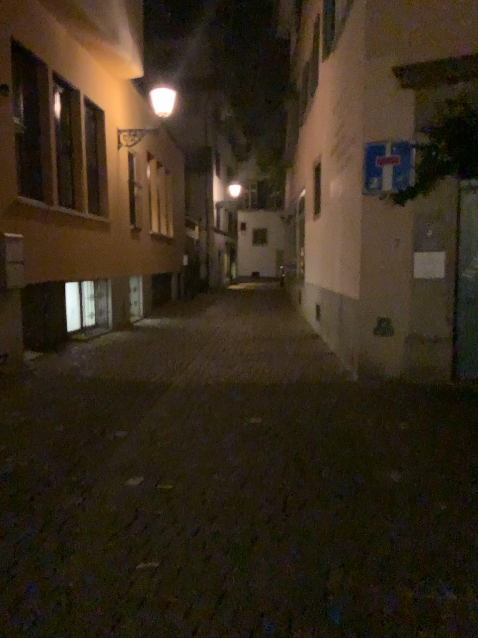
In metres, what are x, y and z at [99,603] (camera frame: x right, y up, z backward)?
(-0.59, -1.24, -2.22)

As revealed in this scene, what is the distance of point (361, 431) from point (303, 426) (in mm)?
467

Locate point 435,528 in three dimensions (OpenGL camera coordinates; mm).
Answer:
(1036, -1133, -2740)

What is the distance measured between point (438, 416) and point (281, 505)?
2.02 metres

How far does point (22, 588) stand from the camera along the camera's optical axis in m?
2.32

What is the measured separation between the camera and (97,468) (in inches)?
140

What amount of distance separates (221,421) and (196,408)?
0.45 m

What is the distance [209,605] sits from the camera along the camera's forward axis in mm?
2197

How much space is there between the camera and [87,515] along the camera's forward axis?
2.94m

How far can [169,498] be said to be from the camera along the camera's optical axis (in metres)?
3.14

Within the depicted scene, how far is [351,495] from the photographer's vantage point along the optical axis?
3121mm

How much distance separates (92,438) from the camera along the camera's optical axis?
13.5 ft

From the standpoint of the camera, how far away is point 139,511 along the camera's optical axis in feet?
9.84

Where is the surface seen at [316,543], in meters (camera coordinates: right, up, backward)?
(0.40, -1.17, -2.65)

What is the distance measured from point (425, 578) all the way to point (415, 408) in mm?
2427

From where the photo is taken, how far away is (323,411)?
471 cm
